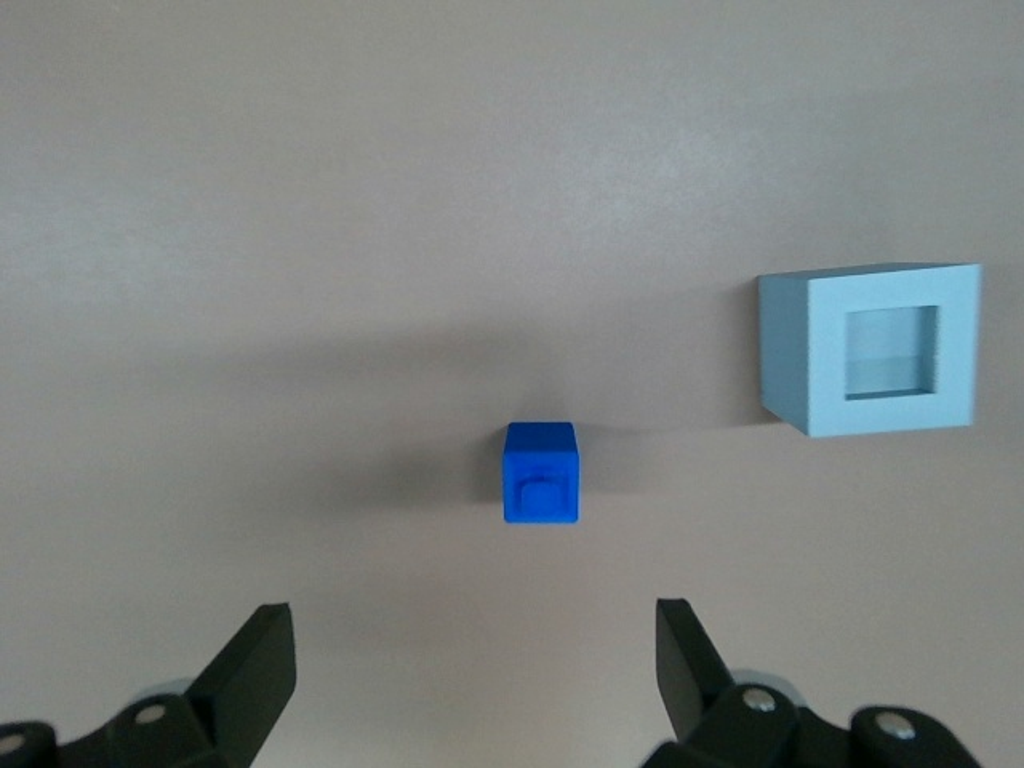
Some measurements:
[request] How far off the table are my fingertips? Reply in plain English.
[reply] I'd estimate 27.6 cm.
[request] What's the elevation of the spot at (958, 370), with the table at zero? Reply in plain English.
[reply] It's 7.7 cm up.
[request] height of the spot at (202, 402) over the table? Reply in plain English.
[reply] It's 0.0 cm up.
